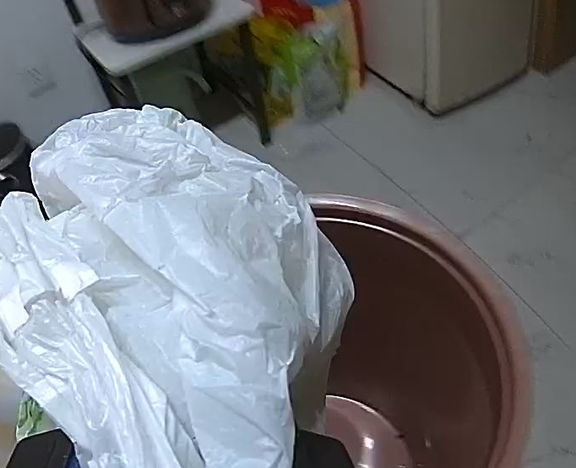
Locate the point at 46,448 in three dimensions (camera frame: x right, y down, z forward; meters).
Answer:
(-0.042, 0.039, 0.081)

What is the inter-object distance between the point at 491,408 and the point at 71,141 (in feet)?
0.87

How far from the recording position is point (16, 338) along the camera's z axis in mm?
92

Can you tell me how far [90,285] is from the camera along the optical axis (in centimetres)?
9.7

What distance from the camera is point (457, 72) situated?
4.517ft

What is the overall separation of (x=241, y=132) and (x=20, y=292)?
146.7cm

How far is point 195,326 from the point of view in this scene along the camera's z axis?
9.6 centimetres

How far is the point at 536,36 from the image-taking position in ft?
4.87

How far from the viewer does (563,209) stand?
1.20 meters

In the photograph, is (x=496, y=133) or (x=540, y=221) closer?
(x=540, y=221)

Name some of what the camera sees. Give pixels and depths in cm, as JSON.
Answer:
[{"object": "round pink bin", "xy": [432, 373], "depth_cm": 34.6}, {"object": "crumpled white plastic bag", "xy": [171, 306], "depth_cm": 9.8}]

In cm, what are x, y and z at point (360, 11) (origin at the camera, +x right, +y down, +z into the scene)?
(24.6, -67.6, 149.0)

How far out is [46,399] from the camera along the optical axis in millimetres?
88

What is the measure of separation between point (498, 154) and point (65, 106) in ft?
4.15

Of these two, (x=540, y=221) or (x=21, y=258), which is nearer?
(x=21, y=258)

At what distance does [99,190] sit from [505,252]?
3.856ft

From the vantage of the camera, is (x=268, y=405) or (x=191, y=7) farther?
(x=191, y=7)

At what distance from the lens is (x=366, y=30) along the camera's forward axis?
1525 millimetres
